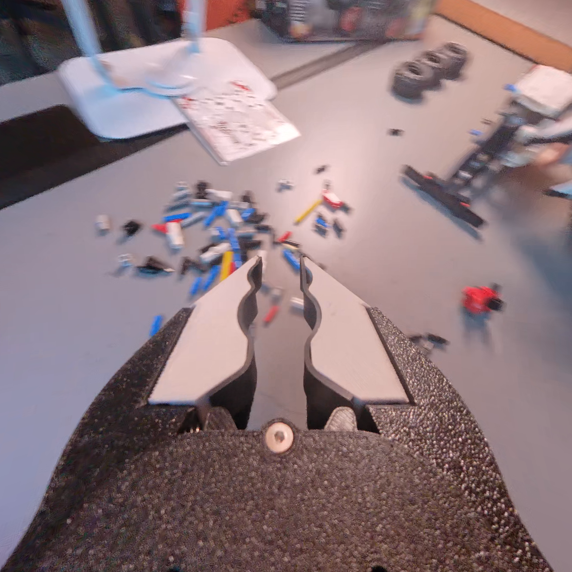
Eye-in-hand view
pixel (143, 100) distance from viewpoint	285mm
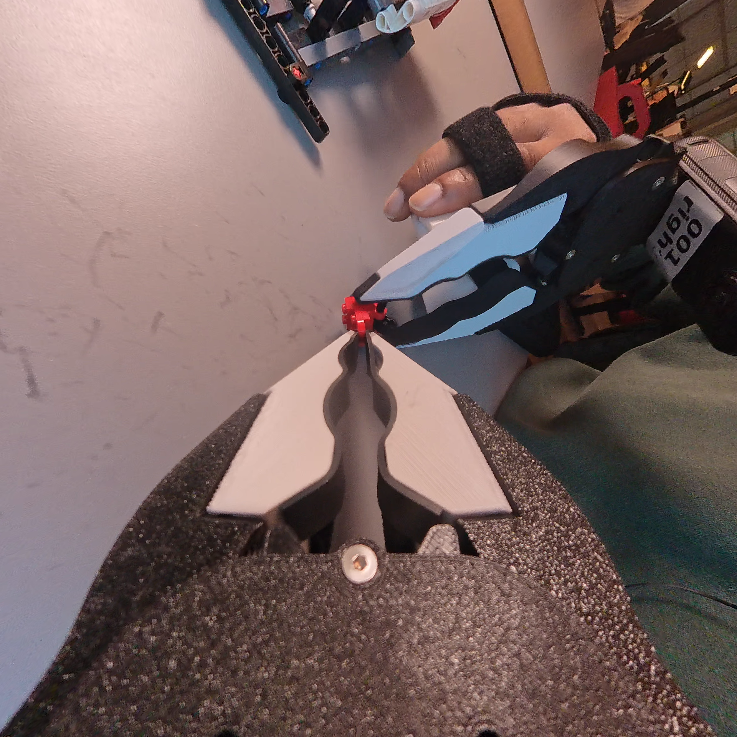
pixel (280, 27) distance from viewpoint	151mm
